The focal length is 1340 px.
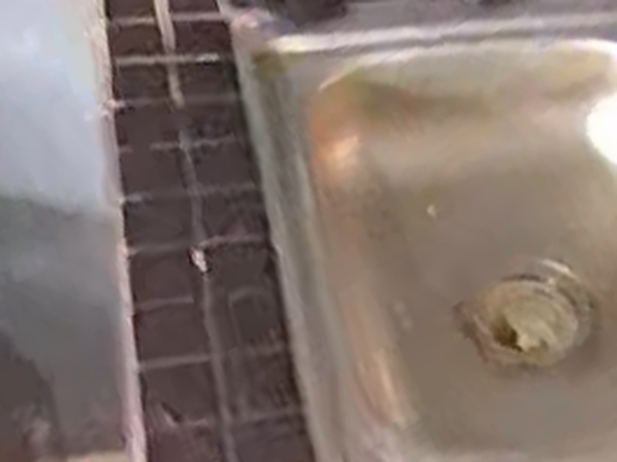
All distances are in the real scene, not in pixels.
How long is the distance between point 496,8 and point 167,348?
47.7 centimetres

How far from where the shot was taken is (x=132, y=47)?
110.5 cm

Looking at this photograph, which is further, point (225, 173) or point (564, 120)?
point (564, 120)

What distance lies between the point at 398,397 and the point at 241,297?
13.8 cm

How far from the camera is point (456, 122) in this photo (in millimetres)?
1149

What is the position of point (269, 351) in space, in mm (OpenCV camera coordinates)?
(-24, 78, 873)

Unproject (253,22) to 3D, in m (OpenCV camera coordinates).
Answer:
(-0.045, -0.177, 1.148)

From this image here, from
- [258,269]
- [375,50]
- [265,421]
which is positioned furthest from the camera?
[375,50]

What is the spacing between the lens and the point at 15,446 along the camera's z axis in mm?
1854

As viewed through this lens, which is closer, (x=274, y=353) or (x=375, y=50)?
(x=274, y=353)

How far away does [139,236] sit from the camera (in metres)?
0.934

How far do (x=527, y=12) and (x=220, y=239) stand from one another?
38.7 cm

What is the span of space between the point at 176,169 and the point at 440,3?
12.15 inches

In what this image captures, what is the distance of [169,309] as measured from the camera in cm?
88.7

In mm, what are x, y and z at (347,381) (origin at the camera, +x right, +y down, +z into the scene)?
(26, 99, 885)

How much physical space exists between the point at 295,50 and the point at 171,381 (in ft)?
1.272

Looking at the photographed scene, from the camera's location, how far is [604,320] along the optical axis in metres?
1.043

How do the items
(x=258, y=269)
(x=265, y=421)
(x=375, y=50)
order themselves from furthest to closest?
(x=375, y=50) → (x=258, y=269) → (x=265, y=421)

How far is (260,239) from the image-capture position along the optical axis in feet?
3.096

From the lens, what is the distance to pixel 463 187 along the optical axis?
114.5 centimetres

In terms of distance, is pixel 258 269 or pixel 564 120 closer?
pixel 258 269

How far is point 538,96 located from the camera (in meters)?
1.151

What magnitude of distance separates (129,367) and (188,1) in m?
0.420
